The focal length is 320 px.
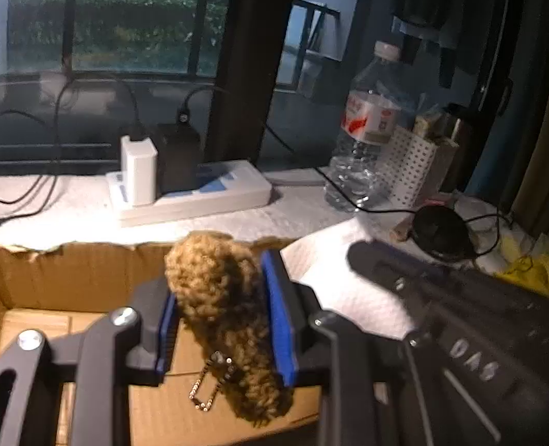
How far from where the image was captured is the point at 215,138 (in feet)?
1.557

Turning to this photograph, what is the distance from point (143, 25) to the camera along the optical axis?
345mm

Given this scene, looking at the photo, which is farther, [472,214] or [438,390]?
[472,214]

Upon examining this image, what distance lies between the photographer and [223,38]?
407 mm

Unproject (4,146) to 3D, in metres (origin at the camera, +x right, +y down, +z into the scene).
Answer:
(-0.373, -0.095, 0.311)

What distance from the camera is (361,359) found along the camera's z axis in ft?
0.233

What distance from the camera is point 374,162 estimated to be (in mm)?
389

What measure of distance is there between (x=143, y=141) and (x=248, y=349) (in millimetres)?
252

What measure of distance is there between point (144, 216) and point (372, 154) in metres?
0.277

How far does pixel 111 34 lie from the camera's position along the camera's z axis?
1.082 feet

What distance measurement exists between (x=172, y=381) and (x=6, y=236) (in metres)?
0.214

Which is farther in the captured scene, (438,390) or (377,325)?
(377,325)

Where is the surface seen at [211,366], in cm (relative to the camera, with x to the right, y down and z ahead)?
(-1.9, 4.9, 9.8)

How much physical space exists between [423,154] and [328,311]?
0.402 meters

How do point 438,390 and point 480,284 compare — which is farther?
point 480,284

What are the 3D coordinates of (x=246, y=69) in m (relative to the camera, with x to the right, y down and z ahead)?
(-0.035, -0.212, 0.402)

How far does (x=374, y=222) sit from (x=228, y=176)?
8.16 inches

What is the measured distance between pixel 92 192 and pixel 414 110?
44.9 cm

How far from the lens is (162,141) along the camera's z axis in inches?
11.21

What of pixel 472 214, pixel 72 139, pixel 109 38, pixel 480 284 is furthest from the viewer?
pixel 472 214

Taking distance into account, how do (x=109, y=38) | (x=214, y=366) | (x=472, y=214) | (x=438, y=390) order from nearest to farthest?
(x=438, y=390) → (x=214, y=366) → (x=109, y=38) → (x=472, y=214)

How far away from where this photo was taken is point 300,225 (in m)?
0.377

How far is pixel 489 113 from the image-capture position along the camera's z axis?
798 millimetres
